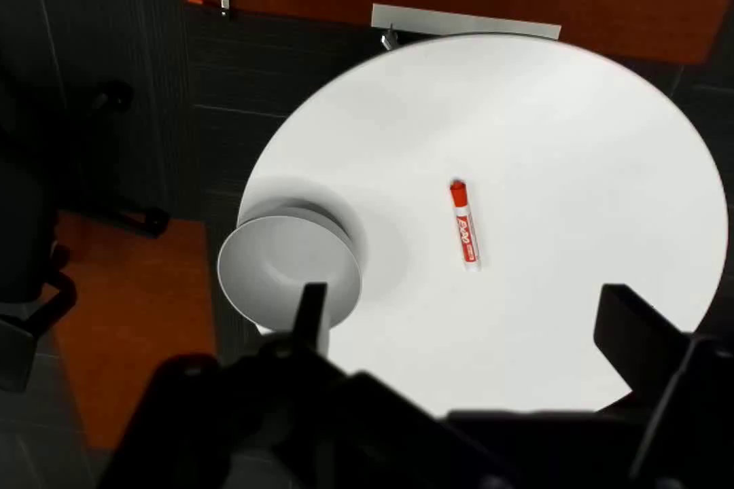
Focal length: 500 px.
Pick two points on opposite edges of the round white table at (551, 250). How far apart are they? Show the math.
Real size ≈ 57.8 cm
Opposite edges: (283, 124), (700, 321)
Size in the image = √((700 - 283)² + (321 - 124)²) = 461 px
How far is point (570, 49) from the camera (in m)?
0.489
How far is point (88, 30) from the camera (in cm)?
120.5
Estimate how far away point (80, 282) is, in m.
1.614
